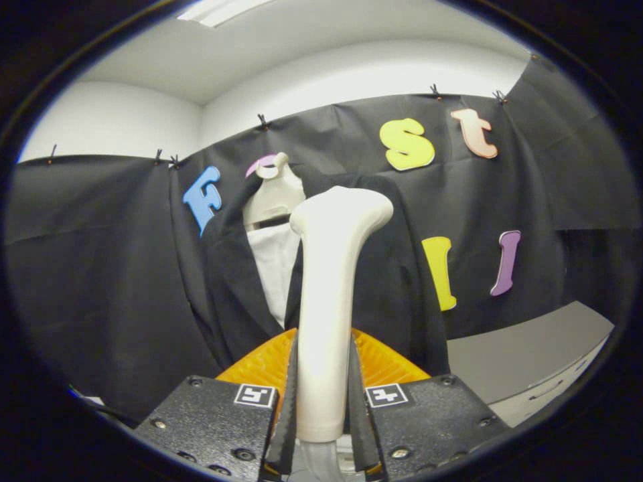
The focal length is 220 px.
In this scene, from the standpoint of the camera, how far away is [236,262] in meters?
0.351

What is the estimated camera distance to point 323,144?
781 mm

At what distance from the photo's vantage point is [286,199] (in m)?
0.353

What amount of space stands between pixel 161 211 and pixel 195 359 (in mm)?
892

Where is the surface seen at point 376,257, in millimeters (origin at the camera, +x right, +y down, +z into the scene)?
(77, 26, 296)

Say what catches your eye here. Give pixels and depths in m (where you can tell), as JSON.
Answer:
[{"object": "white shirt", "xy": [274, 268], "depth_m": 0.338}, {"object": "dark cable", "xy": [112, 412]}, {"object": "black jacket", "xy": [390, 281], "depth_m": 0.290}, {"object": "white garment steamer", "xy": [330, 294], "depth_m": 0.121}, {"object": "cream mannequin bust", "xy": [273, 194], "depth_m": 0.362}, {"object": "booth wall", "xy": [92, 268]}]

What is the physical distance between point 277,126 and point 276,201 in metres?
0.770

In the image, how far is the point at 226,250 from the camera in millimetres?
356

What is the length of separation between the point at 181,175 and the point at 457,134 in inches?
55.39

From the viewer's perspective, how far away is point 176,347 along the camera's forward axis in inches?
28.48

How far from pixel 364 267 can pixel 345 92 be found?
1077mm

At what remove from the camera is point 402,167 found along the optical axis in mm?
690

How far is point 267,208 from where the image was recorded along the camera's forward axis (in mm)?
361

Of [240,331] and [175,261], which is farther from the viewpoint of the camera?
[175,261]

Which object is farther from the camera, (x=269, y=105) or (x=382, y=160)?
(x=269, y=105)

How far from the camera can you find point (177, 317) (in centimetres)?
81.2

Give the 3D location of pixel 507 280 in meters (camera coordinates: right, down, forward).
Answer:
(0.723, 0.174, 0.587)

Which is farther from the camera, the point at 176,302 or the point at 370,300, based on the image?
the point at 176,302
